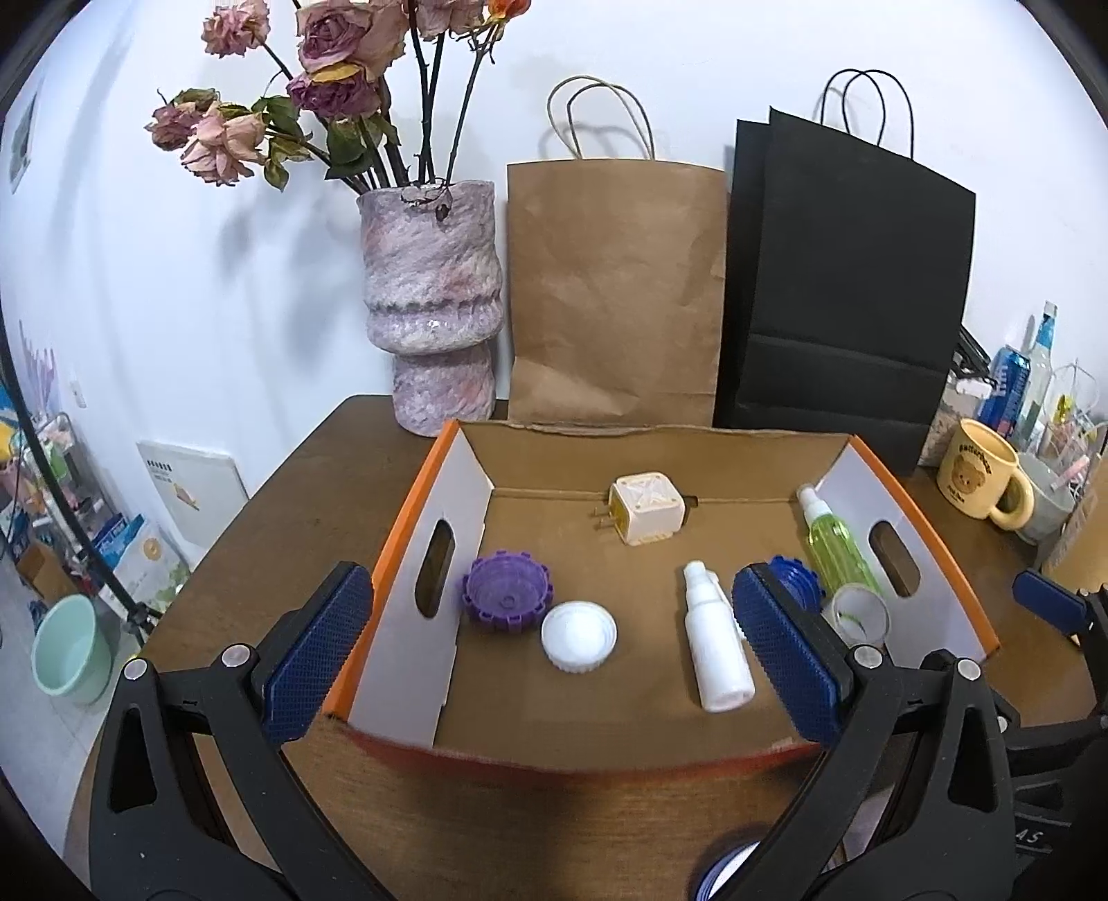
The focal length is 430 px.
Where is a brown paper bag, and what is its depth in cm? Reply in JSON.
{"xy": [613, 292], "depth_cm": 36.3}
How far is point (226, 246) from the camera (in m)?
0.425
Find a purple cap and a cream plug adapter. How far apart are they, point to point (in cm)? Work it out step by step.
Purple cap: at (506, 590), depth: about 23.4 cm
Cream plug adapter: at (648, 510), depth: about 27.7 cm
Difference across the image: about 9.9 cm
Depth difference = 27.7 - 23.4 = 4.3 cm
Straight-line distance = sqrt(difference across the image^2 + depth difference^2) = sqrt(9.9^2 + 4.3^2) = 10.8 cm
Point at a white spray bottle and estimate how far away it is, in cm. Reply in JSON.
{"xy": [717, 659], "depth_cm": 18.4}
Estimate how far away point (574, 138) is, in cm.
33.8
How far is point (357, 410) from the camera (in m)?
0.465
